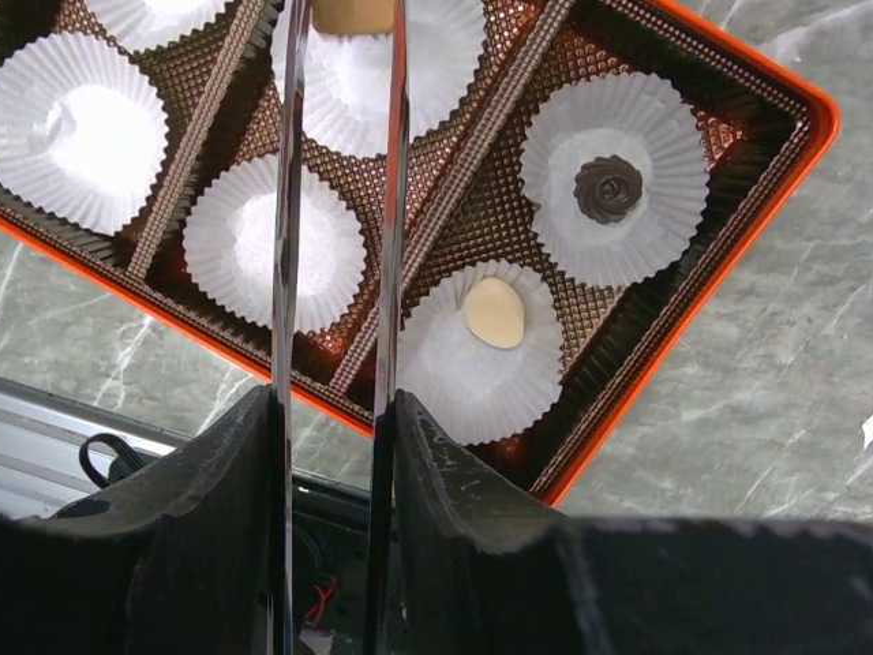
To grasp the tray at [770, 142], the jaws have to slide right.
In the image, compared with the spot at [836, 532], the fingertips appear higher.
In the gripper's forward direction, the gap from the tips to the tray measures 12.1 cm.
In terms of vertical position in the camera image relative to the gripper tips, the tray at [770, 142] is further up.
